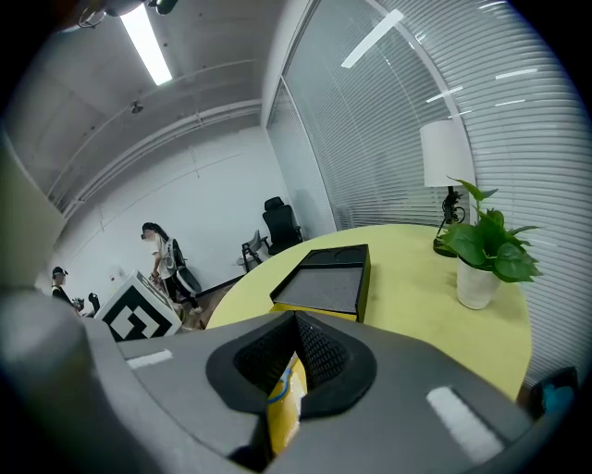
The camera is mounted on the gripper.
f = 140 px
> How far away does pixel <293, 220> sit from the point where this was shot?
Roughly 2.33 meters from the viewpoint.
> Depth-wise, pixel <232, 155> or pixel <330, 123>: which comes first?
That's pixel <330, 123>.
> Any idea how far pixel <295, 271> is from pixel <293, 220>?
I get 1.96 meters.
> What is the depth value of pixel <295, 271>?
About 0.41 meters from the camera.
